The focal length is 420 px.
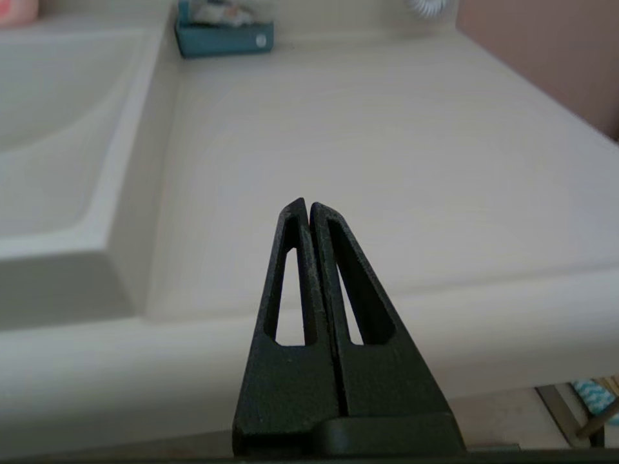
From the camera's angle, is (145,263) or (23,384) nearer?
(23,384)

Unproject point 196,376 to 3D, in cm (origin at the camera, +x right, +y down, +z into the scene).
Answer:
(-6.2, 7.9, 22.3)

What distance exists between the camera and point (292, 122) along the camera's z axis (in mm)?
411

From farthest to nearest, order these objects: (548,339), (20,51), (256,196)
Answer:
(20,51) > (256,196) > (548,339)

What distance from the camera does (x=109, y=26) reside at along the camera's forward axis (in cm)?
44.9

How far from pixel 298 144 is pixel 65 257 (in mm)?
231

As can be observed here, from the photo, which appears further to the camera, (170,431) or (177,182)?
(177,182)

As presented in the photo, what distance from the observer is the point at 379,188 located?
1.113 ft

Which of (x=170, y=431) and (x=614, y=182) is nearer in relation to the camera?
(x=170, y=431)

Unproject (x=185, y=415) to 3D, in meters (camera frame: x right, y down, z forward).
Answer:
(-0.072, 0.105, 0.232)

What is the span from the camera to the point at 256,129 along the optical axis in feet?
1.314

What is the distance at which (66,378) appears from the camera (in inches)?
8.51

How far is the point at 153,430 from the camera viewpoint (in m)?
0.236

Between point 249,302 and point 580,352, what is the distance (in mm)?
207

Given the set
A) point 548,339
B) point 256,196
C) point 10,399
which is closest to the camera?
point 10,399

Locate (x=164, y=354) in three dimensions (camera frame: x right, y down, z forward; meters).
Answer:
(-0.081, 0.068, 0.224)

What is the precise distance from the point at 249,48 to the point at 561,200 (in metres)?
0.394

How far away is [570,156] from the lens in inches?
14.72

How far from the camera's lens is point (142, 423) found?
0.231m

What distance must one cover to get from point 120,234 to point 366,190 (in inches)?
7.45

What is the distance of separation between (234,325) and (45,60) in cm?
39.0

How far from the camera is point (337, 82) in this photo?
1.561 feet

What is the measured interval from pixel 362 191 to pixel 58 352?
23.8 cm
